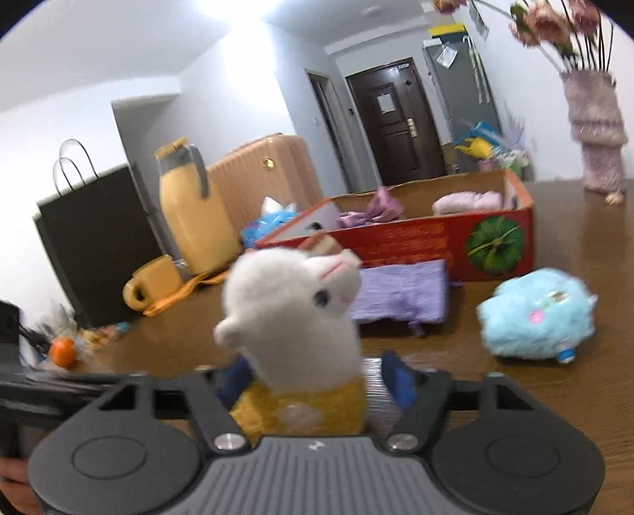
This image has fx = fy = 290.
Question: More than 22cm between the camera and the light blue plush @ (539, 313)? Format: JSON
Answer: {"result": false}

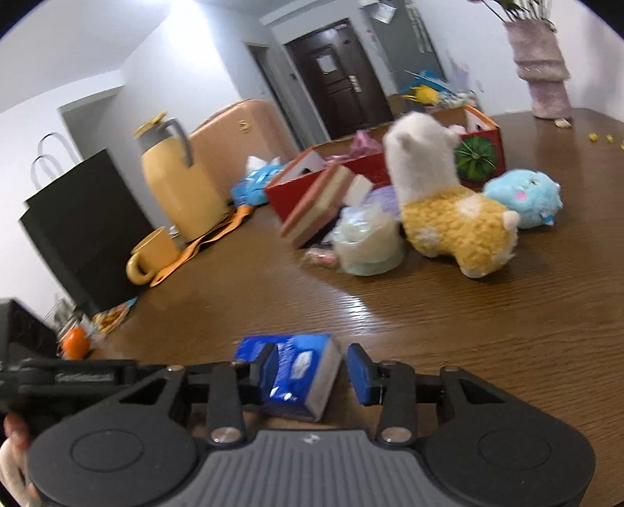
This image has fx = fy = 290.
Question: More than 10cm between the camera and the blue round plush @ (524, 197)? Format: JSON
Answer: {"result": true}

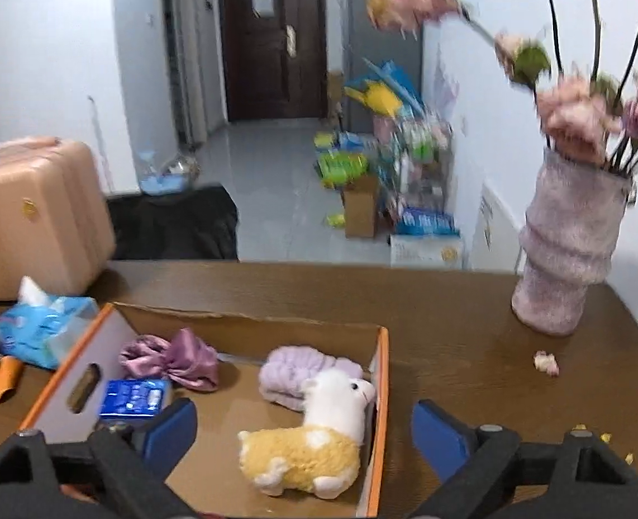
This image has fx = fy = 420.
Question: More than 200cm between the camera and the surface at (346, 108)? Format: JSON
Answer: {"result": true}

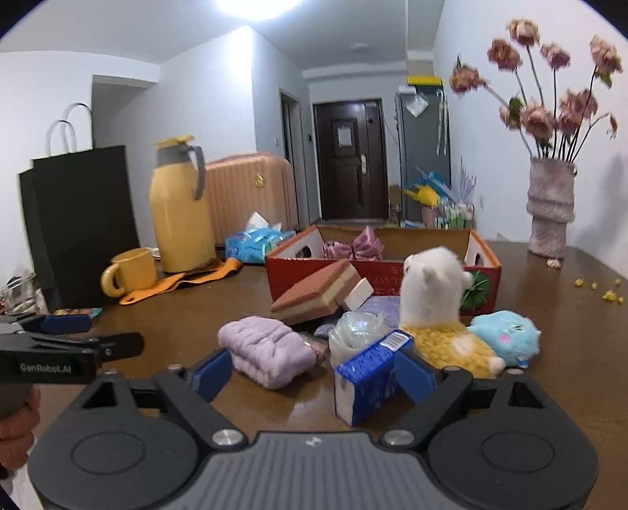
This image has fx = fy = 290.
Question: More than 37cm between the camera and the blue-and-white paper carton @ (371, 373)? Format: JSON
Answer: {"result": false}

